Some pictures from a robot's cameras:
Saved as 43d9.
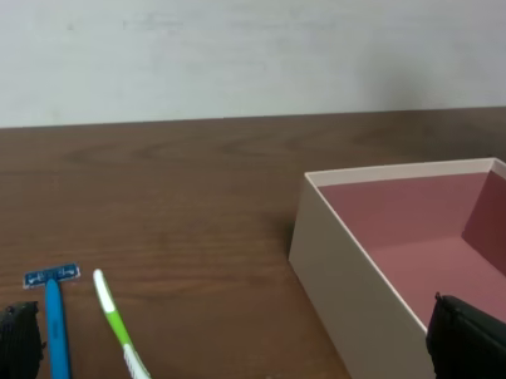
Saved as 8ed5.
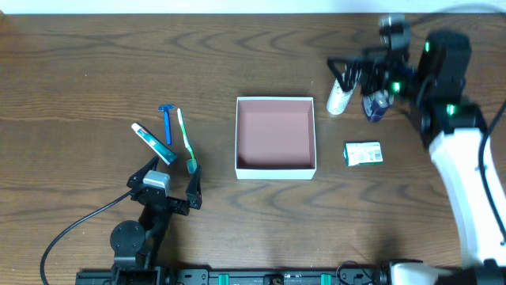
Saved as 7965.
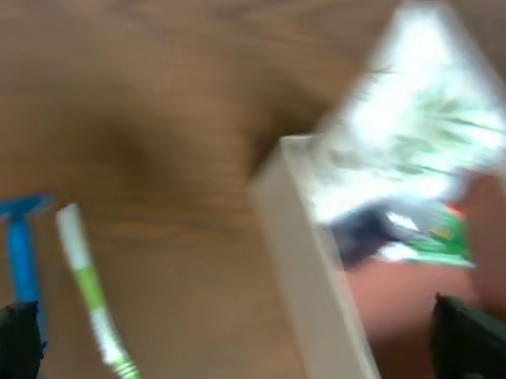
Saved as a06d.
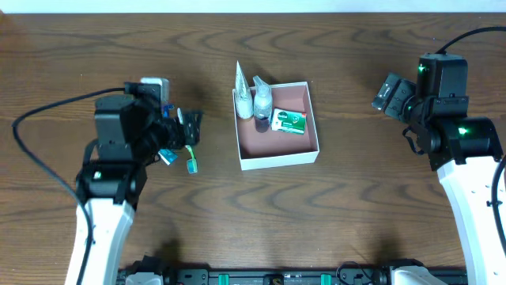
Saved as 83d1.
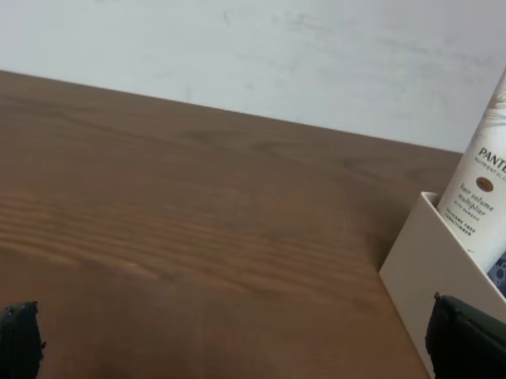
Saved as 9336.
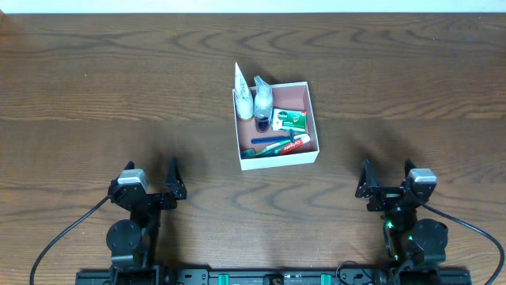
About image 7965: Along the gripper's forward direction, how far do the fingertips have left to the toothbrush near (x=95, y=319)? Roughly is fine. About 14cm
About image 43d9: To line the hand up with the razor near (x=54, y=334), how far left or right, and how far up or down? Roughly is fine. 11cm to the left; 14cm down
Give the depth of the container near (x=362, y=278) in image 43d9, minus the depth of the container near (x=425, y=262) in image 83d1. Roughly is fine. -5cm
